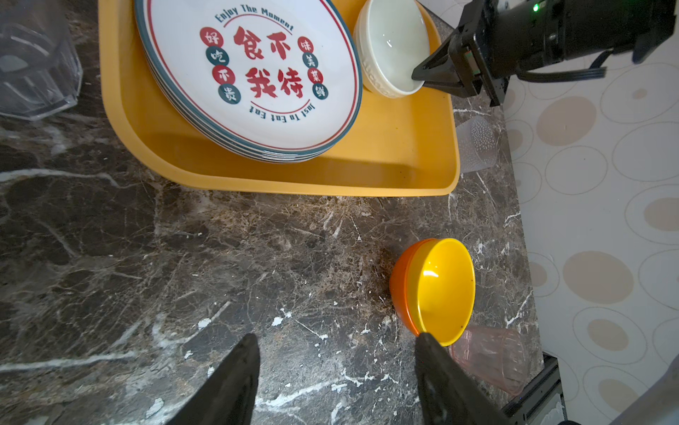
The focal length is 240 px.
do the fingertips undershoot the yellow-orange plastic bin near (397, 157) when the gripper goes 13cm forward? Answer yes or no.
Yes
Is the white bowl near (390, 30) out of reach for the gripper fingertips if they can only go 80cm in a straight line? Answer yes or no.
No
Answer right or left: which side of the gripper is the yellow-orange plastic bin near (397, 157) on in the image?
Right
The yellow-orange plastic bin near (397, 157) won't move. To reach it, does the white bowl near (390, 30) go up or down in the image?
Down
